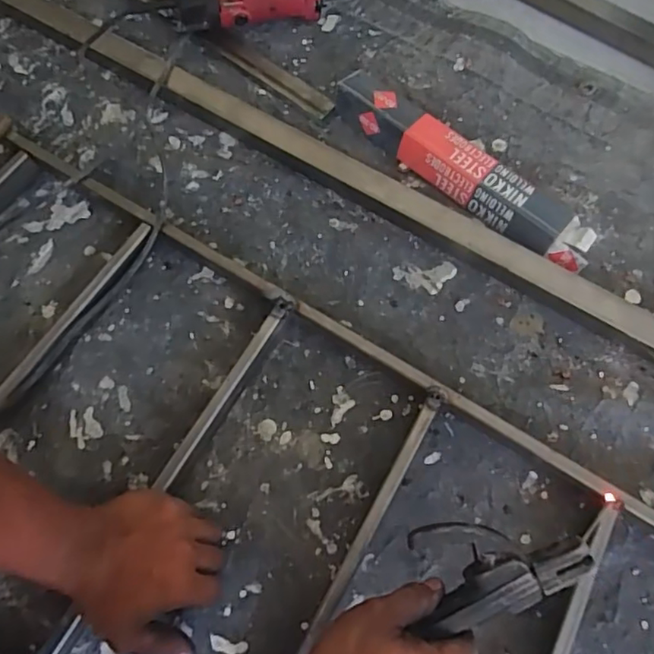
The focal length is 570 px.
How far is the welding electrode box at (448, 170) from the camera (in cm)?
64.4
